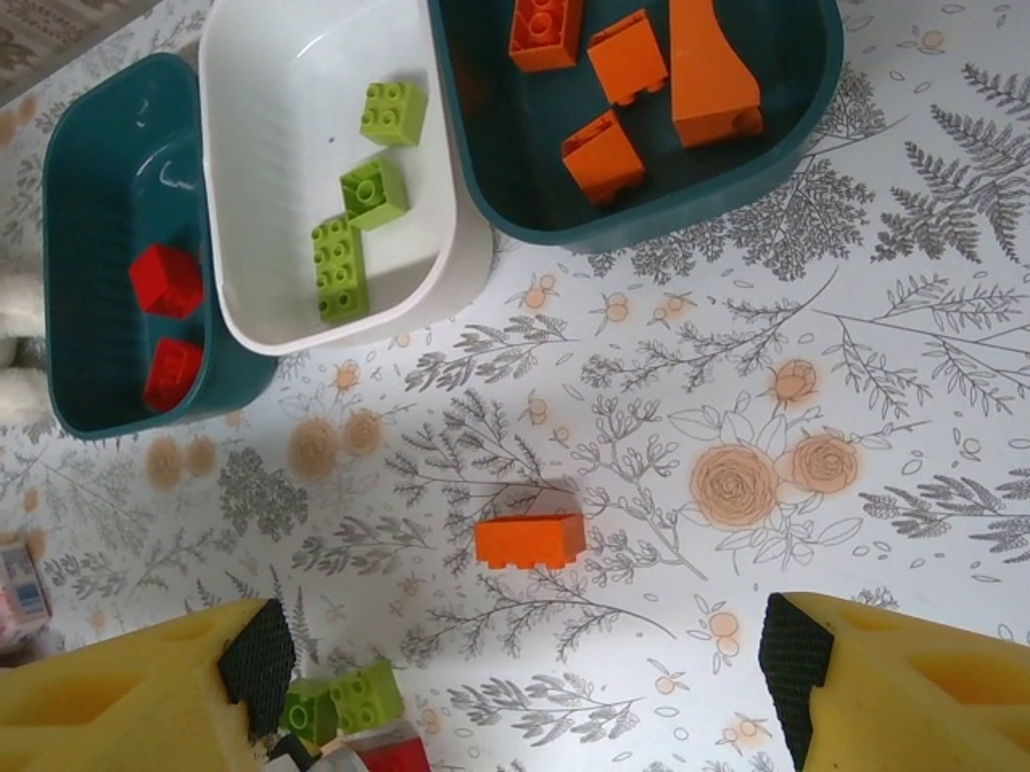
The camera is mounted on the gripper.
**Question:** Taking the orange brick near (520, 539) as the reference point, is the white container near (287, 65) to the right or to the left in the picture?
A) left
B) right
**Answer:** A)

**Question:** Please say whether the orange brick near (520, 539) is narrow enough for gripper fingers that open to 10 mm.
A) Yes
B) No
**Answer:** B)

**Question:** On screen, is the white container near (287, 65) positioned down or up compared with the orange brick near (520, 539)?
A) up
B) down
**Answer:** A)

